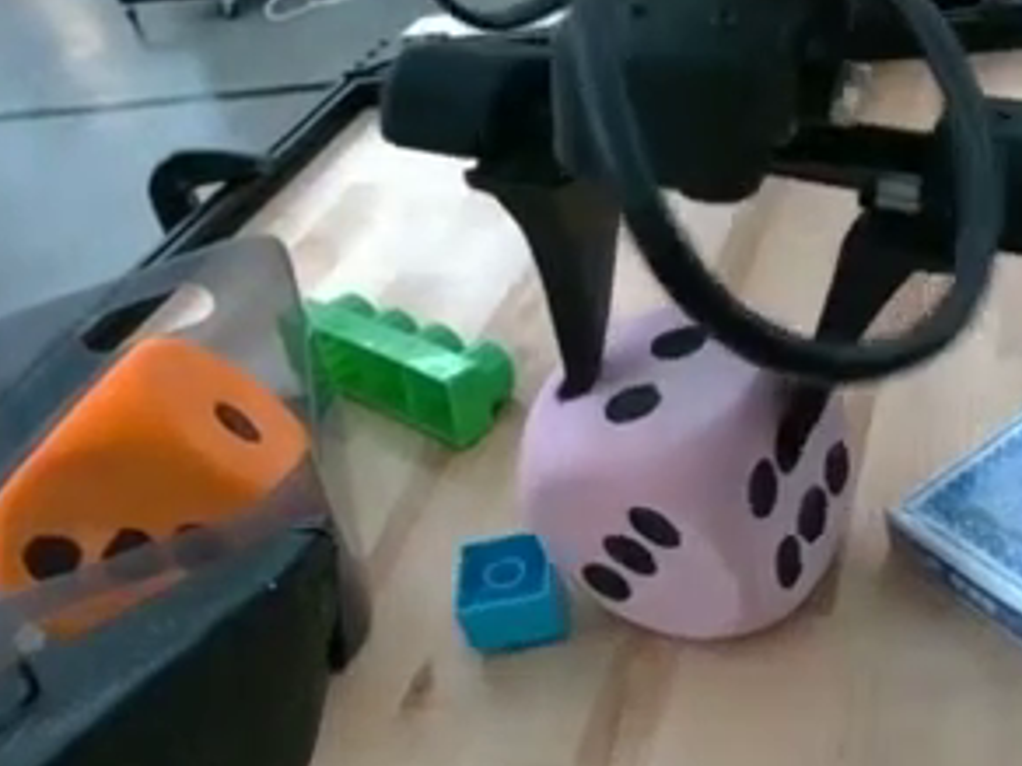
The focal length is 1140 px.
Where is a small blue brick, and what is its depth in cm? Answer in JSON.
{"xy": [509, 592], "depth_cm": 36.6}
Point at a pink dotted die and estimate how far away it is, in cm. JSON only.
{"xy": [691, 512], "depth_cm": 31.2}
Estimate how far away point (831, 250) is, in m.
0.53
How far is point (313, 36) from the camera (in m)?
3.96
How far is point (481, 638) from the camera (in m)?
0.37
